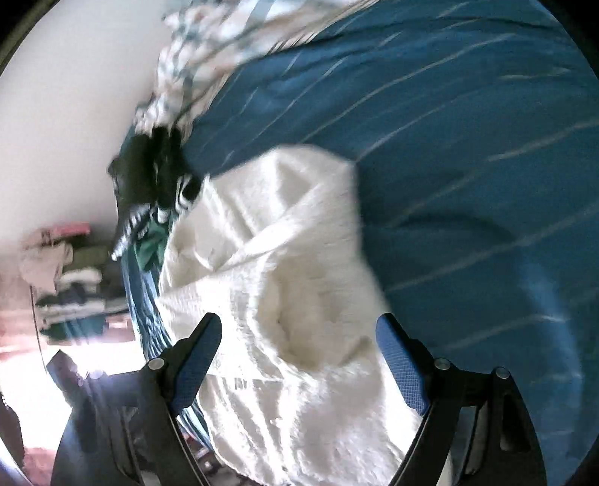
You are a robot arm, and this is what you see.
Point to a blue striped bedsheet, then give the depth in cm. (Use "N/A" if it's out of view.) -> column 469, row 156, 13.3 centimetres
